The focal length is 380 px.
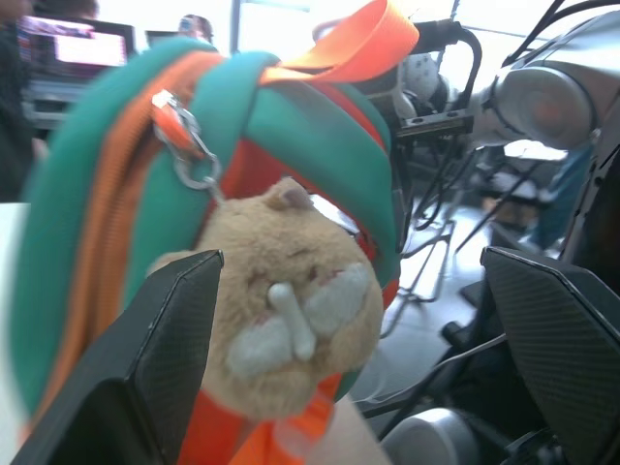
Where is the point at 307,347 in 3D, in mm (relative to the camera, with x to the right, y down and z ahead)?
(-1, 37, 125)

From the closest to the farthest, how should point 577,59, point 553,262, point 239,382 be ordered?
point 553,262 < point 239,382 < point 577,59

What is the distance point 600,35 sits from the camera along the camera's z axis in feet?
0.870

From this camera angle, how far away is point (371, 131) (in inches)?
7.06

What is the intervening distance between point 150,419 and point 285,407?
0.071 m

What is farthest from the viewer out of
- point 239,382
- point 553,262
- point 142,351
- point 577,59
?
point 577,59

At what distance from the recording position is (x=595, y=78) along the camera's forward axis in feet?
0.817

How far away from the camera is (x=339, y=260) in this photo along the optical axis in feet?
0.433

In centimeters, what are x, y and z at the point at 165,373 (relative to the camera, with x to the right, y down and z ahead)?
(-2.5, 2.4, 6.6)

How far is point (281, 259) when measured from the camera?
125mm

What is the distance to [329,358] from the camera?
0.130 metres

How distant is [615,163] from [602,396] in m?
0.258

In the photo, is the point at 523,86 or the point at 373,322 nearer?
the point at 373,322

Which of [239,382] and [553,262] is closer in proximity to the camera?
[553,262]

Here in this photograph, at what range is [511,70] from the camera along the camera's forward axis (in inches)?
11.13

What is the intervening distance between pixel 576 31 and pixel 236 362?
0.332m

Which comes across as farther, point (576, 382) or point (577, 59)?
point (577, 59)

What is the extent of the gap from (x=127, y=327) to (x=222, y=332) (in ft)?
0.179

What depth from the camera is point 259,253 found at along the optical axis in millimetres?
123

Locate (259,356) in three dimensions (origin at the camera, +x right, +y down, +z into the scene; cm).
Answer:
(-1.6, 3.8, 11.9)

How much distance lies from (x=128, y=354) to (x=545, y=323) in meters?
0.078

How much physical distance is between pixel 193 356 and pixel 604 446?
77 mm

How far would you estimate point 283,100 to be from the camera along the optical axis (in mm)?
150
